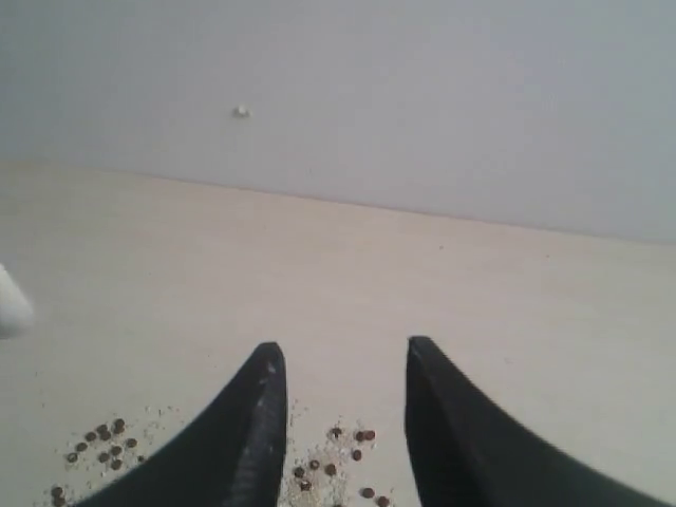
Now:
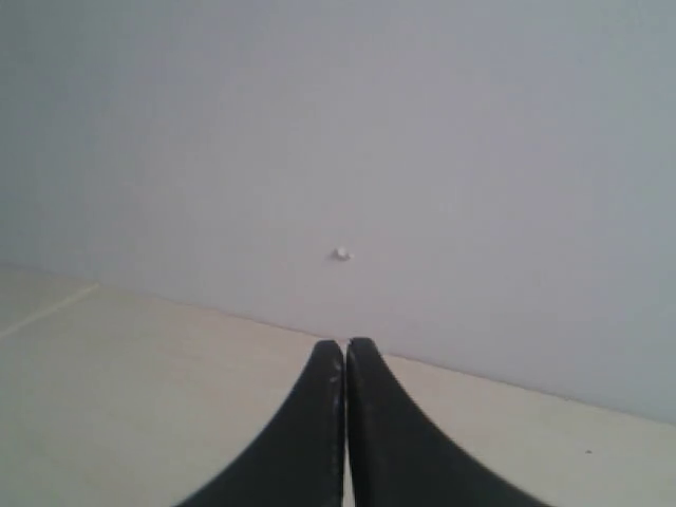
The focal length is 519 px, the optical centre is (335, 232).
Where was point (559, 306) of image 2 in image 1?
[418, 145]
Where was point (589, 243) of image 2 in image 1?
[440, 92]
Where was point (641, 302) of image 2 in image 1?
[475, 138]
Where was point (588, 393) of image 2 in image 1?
[438, 210]
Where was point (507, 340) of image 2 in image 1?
[380, 175]
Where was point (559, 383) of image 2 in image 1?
[418, 205]
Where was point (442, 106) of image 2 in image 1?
out of view
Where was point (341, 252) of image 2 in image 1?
[241, 110]
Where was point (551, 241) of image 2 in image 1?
[413, 91]
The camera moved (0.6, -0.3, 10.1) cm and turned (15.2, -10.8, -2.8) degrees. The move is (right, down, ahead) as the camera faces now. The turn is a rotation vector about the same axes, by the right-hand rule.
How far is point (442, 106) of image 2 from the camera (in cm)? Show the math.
Match in image 1: out of view, so can't triangulate
Estimated depth ≈ 47.0 cm
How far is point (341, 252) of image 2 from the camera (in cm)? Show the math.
Match in image 1: (241, 110)
Lens distortion: small
Corrected for the turn = (241, 110) rotated by (-15.2, 10.8, 2.8) degrees = (344, 249)
Disparity in x = 344 - 341 = 3 px, too small to triangulate
Estimated depth ≈ 59.9 cm
